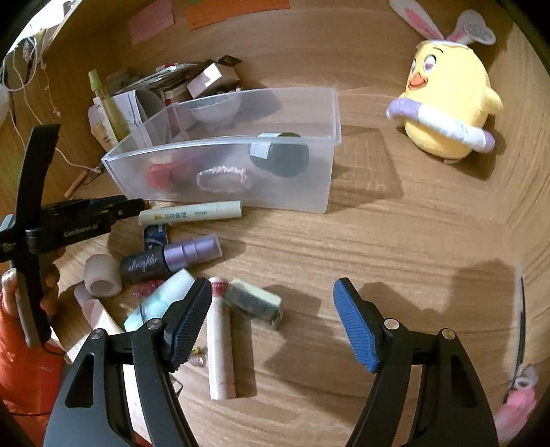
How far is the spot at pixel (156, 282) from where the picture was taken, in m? Depth: 0.149 m.
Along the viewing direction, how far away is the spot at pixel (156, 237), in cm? That's 18.4 cm.
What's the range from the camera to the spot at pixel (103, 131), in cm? Approximately 30.0 cm.
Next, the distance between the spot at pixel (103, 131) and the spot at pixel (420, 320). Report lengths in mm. ~552 mm
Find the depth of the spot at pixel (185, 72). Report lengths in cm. Looks like 27.9 cm.
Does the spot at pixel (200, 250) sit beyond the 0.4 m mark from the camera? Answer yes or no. No
